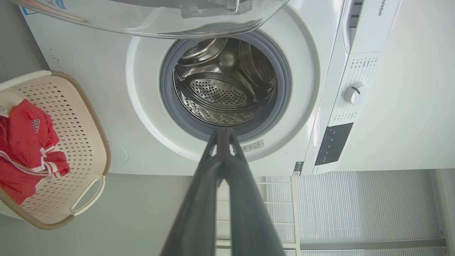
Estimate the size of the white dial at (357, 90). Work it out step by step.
Actual size ≈ 5.6 cm
Opposite edges: (351, 103), (361, 83)
Size in the image = √((361 − 351)² + (103 − 83)²) = 22 px
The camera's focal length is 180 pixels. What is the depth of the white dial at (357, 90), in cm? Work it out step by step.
Depth = focal length × actual size ÷ size in the image = 180 × 5.6 ÷ 22 = 45.8 cm
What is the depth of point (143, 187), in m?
0.865
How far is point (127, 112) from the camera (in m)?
0.499
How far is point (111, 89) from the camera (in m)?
0.465
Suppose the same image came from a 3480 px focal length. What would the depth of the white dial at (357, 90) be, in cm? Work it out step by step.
Depth = focal length × actual size ÷ size in the image = 3480 × 5.6 ÷ 22 = 885.8 cm
